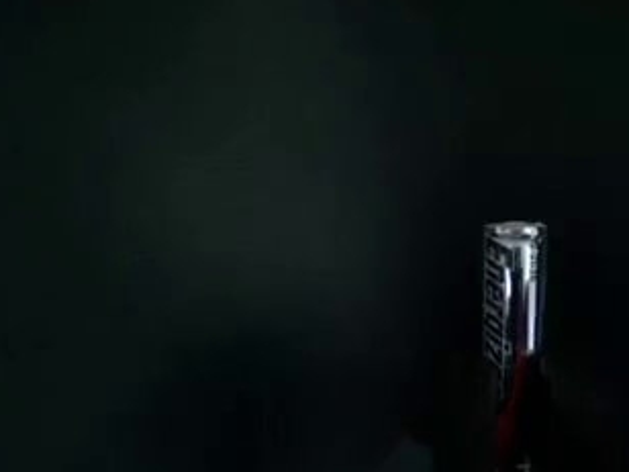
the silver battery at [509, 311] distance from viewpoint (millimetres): 98
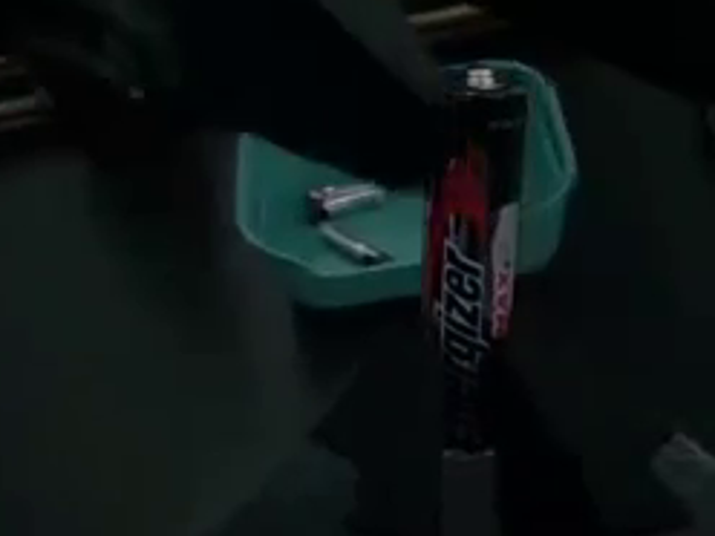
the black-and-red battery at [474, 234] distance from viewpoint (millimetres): 94
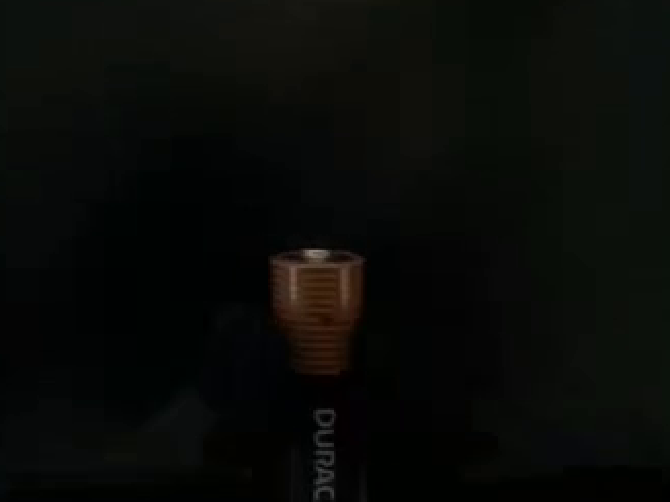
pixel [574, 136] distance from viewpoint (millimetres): 94
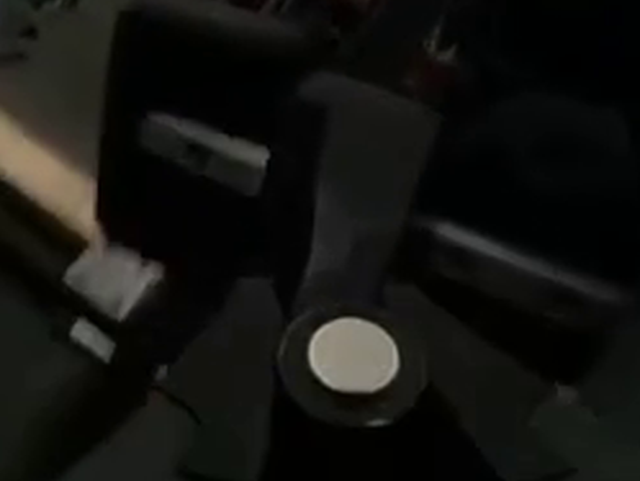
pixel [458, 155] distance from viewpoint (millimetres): 164
